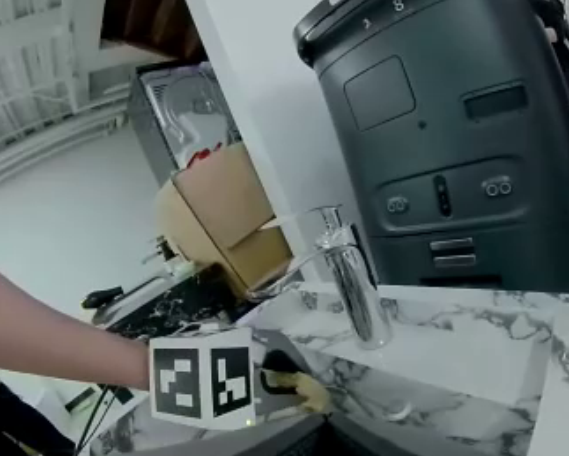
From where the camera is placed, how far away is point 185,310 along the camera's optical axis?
2.585 feet

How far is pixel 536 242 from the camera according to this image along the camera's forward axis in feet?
1.26

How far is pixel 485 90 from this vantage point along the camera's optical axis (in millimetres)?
389

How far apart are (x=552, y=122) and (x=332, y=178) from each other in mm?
649

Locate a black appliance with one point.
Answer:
(474,132)

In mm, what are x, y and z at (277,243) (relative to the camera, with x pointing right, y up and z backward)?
(-24, -52, -895)

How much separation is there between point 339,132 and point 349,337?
541mm

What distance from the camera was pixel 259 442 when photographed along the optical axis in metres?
0.07

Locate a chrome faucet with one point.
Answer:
(349, 280)

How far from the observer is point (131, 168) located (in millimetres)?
3016

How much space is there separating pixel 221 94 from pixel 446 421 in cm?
191.5

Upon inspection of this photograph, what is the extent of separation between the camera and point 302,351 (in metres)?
0.36

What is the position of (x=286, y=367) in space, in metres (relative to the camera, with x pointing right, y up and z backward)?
(-0.002, -0.164, -0.288)

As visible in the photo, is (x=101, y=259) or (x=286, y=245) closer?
(x=286, y=245)

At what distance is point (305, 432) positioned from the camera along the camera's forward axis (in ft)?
0.25

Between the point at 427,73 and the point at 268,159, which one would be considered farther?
the point at 268,159

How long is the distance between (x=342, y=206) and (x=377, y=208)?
10.51 inches

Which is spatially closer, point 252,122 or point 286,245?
point 252,122

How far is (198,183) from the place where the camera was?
2.537 ft
